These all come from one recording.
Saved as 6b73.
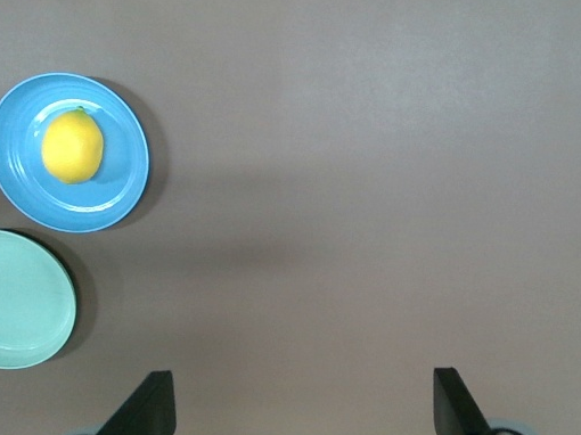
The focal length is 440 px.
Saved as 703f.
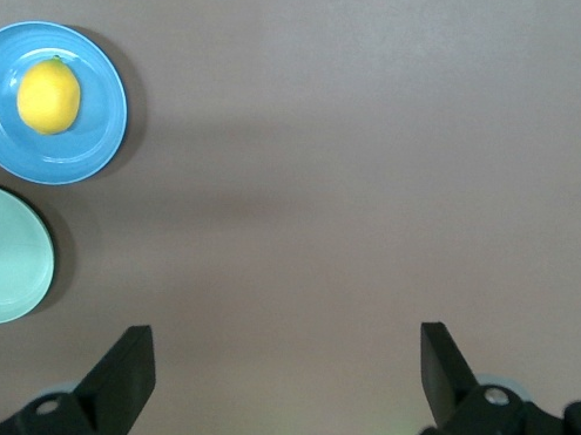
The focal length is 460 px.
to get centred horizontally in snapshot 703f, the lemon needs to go right.
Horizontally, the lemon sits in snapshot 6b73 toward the left.
